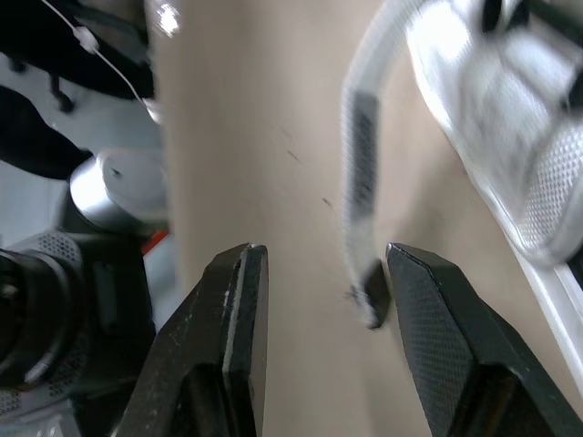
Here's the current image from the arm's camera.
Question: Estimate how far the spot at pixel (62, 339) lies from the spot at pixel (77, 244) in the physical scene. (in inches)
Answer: 3

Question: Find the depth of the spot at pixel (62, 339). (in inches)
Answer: 9

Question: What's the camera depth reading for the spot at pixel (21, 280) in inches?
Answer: 9

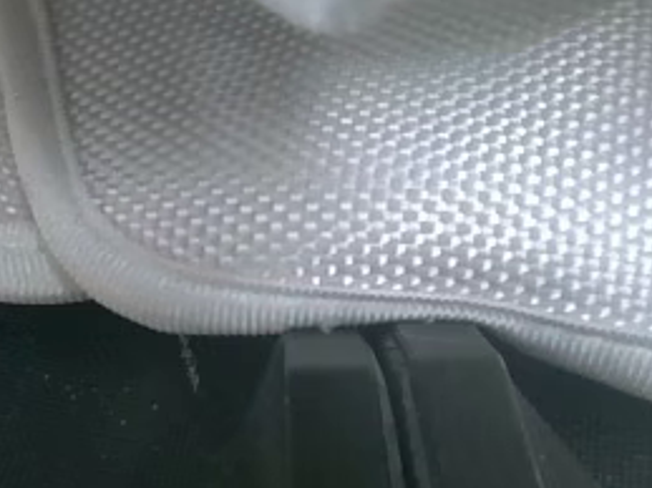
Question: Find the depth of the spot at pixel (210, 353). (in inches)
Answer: 4

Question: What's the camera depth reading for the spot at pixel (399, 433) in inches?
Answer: 3

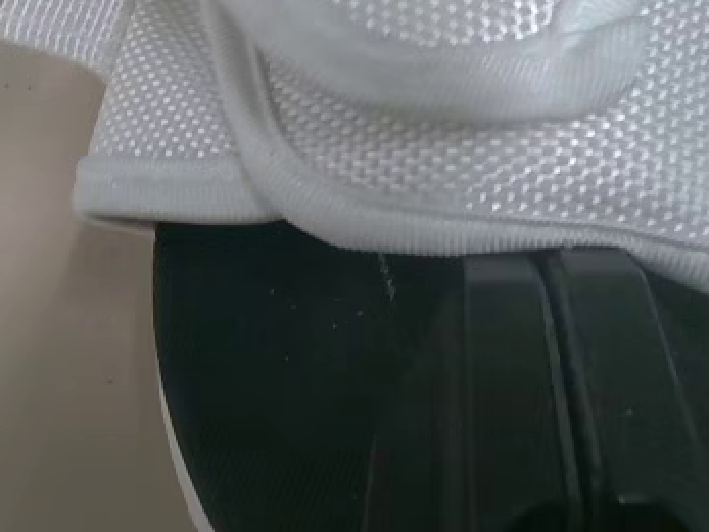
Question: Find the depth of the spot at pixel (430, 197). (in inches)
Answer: 3

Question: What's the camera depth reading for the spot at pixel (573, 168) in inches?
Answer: 3

